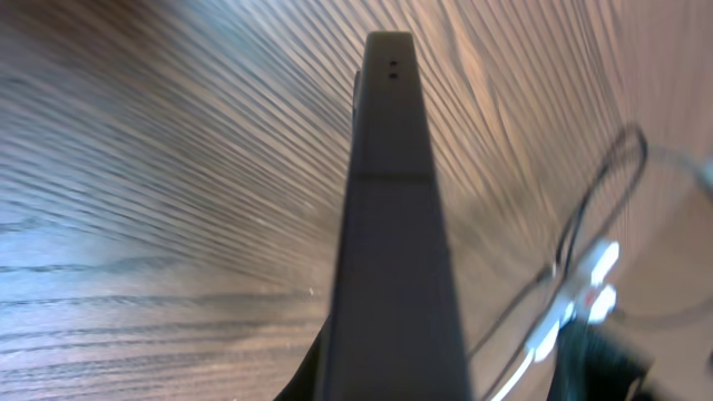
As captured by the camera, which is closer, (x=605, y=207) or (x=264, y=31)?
(x=264, y=31)

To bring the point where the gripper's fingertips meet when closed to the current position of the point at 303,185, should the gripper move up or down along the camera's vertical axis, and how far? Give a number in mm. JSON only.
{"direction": "up", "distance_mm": 41}

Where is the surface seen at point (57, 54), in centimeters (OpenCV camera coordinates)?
(-8.3, -4.1, 9.9)

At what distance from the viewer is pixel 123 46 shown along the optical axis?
0.107 meters

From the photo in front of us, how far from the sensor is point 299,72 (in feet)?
0.468

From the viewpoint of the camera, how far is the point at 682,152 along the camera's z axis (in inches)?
23.17

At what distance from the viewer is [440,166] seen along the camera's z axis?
0.225 meters

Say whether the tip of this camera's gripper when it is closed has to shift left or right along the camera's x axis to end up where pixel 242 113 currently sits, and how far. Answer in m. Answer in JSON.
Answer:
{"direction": "left", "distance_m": 0.043}

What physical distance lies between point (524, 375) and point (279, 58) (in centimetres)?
76.4

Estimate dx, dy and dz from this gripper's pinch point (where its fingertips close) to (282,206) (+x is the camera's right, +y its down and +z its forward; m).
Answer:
(-0.034, -0.031, 0.074)

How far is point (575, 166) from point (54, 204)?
0.392m

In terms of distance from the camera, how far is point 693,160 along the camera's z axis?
0.671 meters

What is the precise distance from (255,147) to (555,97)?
0.231m

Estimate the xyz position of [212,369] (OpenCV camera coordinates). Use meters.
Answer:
(-0.078, 0.090, 0.193)

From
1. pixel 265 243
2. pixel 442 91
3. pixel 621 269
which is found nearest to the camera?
pixel 265 243

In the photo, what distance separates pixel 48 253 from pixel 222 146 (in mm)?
68

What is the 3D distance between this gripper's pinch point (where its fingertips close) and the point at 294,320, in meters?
0.129

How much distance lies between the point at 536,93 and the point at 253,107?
201 mm

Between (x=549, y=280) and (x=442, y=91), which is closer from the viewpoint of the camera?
(x=442, y=91)

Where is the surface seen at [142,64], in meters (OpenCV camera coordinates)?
(-0.067, -0.043, 0.112)

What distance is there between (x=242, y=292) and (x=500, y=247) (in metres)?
0.249

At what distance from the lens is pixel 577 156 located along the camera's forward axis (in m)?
0.344

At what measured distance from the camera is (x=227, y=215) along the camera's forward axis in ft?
0.507

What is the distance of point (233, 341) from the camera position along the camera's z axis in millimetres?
192

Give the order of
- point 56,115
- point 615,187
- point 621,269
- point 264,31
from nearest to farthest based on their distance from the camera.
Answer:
1. point 56,115
2. point 264,31
3. point 615,187
4. point 621,269

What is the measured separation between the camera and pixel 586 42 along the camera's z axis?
0.257 metres

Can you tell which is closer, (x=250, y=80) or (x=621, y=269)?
(x=250, y=80)
